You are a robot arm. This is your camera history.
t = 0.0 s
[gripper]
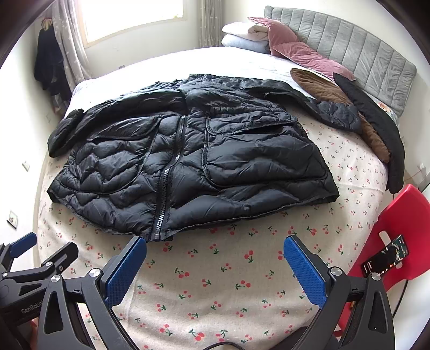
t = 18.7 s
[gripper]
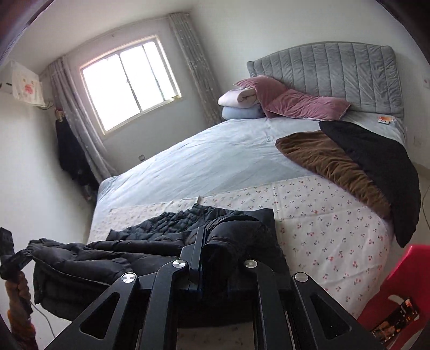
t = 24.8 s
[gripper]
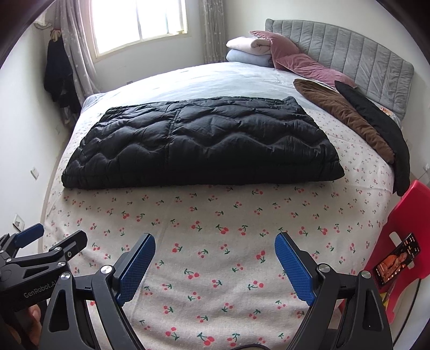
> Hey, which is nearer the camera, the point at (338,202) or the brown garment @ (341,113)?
point at (338,202)
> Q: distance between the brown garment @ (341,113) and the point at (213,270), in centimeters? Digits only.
65.3
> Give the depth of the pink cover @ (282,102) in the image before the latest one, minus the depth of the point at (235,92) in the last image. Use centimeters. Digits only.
60.2
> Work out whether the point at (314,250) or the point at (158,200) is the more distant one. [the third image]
point at (158,200)
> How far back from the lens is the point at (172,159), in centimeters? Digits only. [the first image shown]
26.5
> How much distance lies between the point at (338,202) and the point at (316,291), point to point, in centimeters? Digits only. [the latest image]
24.7
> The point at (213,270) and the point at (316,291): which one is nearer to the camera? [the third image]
point at (316,291)
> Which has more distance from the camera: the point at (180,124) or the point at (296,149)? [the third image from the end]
point at (180,124)
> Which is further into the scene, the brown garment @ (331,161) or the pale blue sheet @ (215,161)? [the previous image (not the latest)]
pale blue sheet
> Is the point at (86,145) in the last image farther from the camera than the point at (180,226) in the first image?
yes
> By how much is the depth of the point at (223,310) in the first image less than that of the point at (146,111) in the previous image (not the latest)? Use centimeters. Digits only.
197.1
